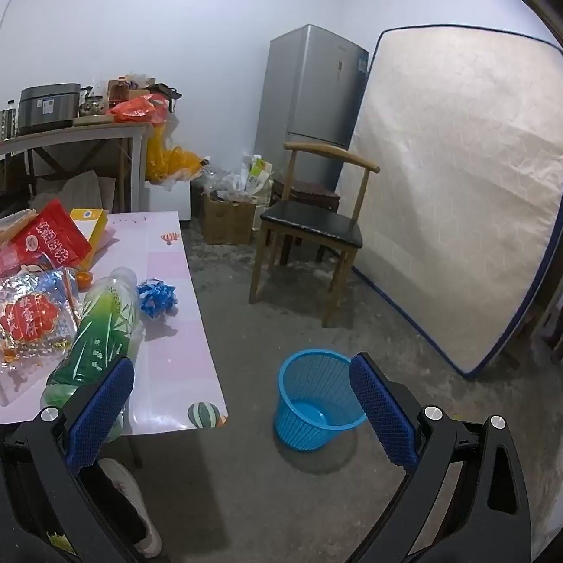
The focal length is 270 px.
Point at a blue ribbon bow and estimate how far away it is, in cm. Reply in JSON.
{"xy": [158, 299], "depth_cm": 29.6}
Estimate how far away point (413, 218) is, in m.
1.155
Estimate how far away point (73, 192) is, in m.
1.210
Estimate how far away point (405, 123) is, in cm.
110.2
